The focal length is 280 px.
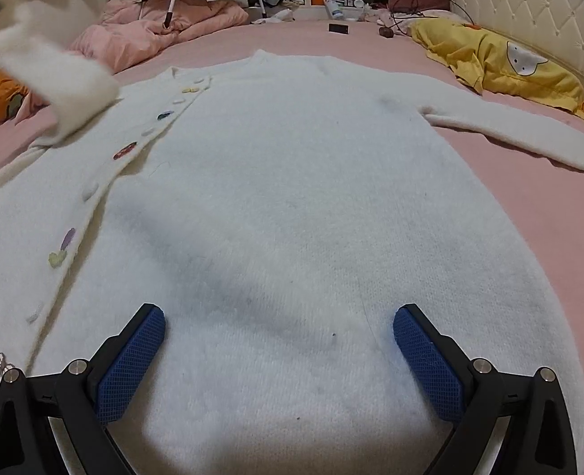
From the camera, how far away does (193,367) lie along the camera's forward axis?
8.8 centimetres

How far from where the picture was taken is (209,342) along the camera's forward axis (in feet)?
0.308

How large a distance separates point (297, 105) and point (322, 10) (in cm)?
148.9

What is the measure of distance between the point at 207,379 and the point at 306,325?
40 mm

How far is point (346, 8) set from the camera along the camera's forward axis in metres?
1.142

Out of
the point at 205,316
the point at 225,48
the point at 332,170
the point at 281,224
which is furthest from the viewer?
the point at 225,48

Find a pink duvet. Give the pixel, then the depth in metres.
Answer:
(154, 24), 0.646 metres

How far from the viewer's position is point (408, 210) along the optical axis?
0.134 metres

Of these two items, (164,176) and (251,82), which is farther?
(251,82)

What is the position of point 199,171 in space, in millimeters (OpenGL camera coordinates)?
(-58, 41, -164)

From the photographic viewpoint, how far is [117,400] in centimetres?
6.1

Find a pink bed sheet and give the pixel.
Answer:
(549, 242)

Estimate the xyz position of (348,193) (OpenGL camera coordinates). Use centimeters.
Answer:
(3.0, 2.3, -14.6)

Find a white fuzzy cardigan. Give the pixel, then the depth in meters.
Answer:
[279, 197], 0.145 meters

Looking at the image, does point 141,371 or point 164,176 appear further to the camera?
point 164,176

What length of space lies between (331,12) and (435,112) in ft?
4.697

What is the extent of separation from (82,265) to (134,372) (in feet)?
0.248

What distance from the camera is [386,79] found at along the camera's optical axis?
0.293 metres

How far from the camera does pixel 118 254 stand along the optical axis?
119mm

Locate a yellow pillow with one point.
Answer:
[504,62]

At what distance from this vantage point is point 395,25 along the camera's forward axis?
81.5 centimetres
